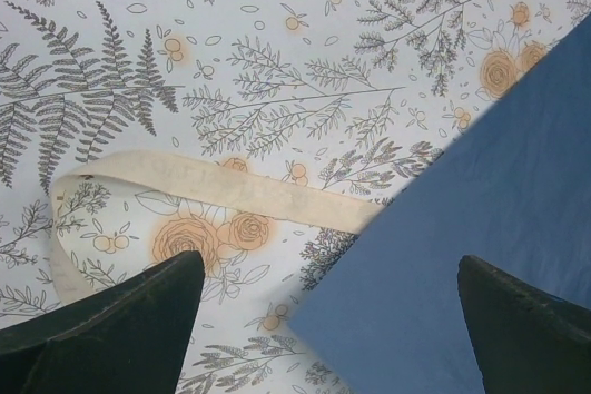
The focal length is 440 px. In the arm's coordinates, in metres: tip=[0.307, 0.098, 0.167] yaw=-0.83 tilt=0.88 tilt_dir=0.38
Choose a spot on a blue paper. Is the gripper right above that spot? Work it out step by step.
Blue paper: at (570, 187)
Spot straight below the gripper: (240, 223)
Gap right in the picture ~ 0.305 m
Gap up in the picture ~ 0.023 m
Picture right, in the arm's axes = (cos(yaw), sin(yaw)) = (cos(-0.83), sin(-0.83)) = (0.675, -0.738)
Picture up, in the arm's axes = (-sin(yaw), cos(yaw)) = (0.738, 0.675)
Move = gap right * picture right + gap up * picture up = 0.305 * (0.675, -0.738) + 0.023 * (0.738, 0.675) = (0.223, -0.210) m
Goal = tip + move = (0.307, 0.098) + (0.223, -0.210) = (0.530, -0.112) m
Length of the move = sqrt(0.223**2 + (-0.210)**2) = 0.306 m
Lined up (within 0.02 m)? 0.306 >= 0.02, so no
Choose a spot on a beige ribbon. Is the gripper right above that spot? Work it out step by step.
Beige ribbon: at (179, 176)
Spot straight below the gripper: (240, 223)
Gap right in the picture ~ -0.037 m
Gap up in the picture ~ 0.030 m
Picture right, in the arm's axes = (cos(yaw), sin(yaw)) = (cos(-0.83), sin(-0.83)) = (0.675, -0.738)
Picture up, in the arm's axes = (-sin(yaw), cos(yaw)) = (0.738, 0.675)
Move = gap right * picture right + gap up * picture up = -0.037 * (0.675, -0.738) + 0.030 * (0.738, 0.675) = (-0.003, 0.048) m
Goal = tip + move = (0.307, 0.098) + (-0.003, 0.048) = (0.304, 0.146) m
Length of the move = sqrt((-0.003)**2 + 0.048**2) = 0.048 m
Lined up (within 0.02 m)? 0.048 >= 0.02, so no
